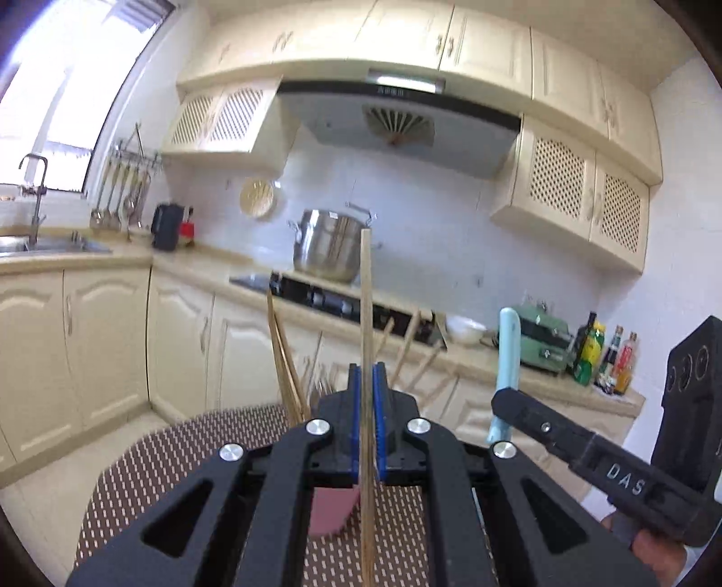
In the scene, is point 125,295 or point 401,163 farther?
point 401,163

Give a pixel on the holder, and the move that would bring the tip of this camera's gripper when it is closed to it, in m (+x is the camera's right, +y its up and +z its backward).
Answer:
[330, 511], offset (-0.031, -0.164, -0.079)

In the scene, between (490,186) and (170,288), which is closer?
(170,288)

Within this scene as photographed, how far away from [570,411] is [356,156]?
1.432 meters

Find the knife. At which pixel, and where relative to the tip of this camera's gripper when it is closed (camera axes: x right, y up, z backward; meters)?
(507, 361), offset (0.089, -0.002, -0.021)

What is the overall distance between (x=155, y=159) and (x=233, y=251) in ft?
2.646

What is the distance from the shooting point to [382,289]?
127.8 centimetres

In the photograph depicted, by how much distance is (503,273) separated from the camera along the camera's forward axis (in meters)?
1.187

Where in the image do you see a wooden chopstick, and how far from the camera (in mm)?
(366, 315), 141 mm

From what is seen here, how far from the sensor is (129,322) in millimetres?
843

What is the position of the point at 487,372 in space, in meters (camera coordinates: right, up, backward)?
(0.343, -0.193, -0.699)

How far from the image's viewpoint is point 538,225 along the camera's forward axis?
93.8 cm

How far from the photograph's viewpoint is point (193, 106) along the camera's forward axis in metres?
1.094

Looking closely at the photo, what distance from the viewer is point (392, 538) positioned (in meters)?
0.228

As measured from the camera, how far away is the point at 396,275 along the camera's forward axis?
4.225 ft

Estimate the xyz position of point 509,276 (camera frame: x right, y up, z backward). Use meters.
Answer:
(0.689, 0.122, -1.183)

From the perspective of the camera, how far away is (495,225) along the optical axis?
117.0 cm

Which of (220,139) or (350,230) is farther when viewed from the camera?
(220,139)

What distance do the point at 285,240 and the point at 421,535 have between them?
1.380 m

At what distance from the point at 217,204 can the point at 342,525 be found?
171.2cm
